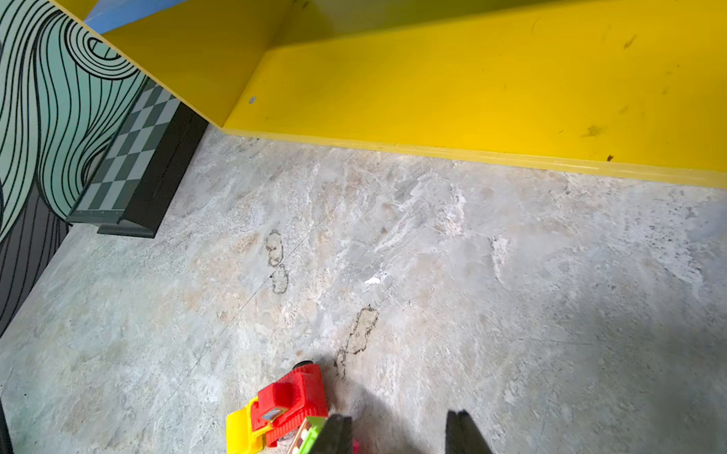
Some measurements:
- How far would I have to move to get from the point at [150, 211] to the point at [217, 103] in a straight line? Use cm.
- About 13.4 cm
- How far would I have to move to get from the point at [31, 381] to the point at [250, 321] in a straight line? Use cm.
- About 35.4 cm
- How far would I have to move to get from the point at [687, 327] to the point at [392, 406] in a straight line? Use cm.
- About 13.3 cm
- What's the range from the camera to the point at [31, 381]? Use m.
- About 0.426 m
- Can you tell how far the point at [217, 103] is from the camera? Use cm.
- About 38.9 cm
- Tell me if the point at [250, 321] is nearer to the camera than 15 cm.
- No
